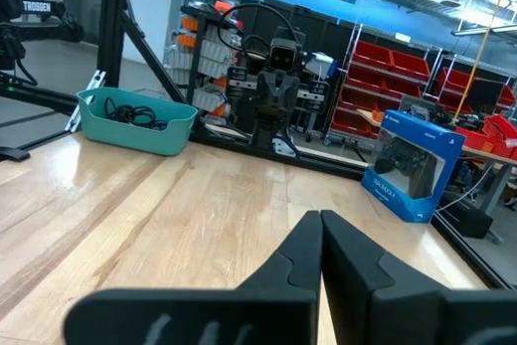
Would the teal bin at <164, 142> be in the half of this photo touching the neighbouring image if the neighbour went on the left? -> Yes.
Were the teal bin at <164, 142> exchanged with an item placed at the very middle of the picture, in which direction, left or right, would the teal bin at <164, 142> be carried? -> Right.
